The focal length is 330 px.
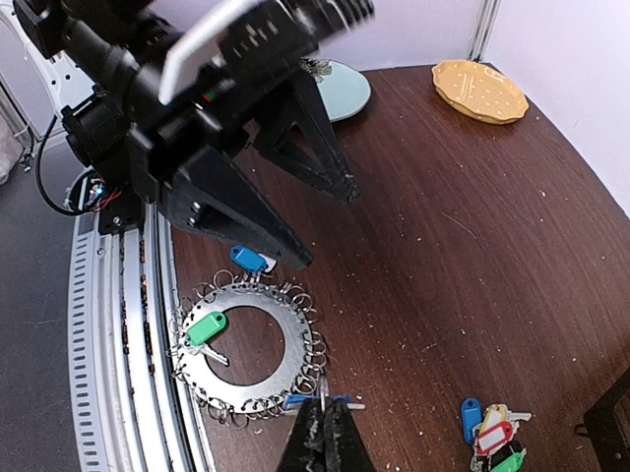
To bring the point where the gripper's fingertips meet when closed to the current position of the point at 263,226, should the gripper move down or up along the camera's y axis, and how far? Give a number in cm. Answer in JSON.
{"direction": "up", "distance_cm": 5.8}

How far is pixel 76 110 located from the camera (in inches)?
11.61

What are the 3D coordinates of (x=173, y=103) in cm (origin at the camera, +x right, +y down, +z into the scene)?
(-6.4, -5.7, 13.0)

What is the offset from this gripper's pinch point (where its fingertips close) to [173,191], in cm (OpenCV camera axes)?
(-6.6, -7.4, 4.7)

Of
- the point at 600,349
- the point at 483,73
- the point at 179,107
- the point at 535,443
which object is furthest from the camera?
the point at 483,73

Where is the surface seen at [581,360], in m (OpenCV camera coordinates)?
(0.317, 0.154, 0.297)

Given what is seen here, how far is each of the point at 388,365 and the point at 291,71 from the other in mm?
275

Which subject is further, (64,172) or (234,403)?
(64,172)

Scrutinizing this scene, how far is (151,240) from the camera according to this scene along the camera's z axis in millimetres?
384

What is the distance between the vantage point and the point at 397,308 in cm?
34.2

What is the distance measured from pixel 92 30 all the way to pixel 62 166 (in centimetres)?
46.3

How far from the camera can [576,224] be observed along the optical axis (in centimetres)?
40.0

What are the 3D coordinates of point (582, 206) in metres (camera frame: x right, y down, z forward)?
(0.421, -0.044, 0.420)

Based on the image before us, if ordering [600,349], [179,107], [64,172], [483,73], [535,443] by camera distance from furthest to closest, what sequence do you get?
[483,73], [64,172], [600,349], [535,443], [179,107]

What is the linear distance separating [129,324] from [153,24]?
1.019ft

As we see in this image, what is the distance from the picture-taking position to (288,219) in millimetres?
400

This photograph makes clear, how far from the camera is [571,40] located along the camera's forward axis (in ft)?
1.37

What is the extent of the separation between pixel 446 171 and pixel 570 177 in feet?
0.81

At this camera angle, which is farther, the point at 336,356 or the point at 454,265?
the point at 454,265

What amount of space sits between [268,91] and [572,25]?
0.62 meters

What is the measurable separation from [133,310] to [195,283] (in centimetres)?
8.2

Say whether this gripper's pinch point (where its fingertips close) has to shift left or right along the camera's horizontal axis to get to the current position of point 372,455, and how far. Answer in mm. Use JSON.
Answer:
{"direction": "right", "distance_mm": 48}

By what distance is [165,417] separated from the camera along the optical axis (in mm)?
276

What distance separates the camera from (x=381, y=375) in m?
0.30

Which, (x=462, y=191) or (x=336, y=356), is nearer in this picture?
(x=336, y=356)

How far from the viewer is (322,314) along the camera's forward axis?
0.34 m

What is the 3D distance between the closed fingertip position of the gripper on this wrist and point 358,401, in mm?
229
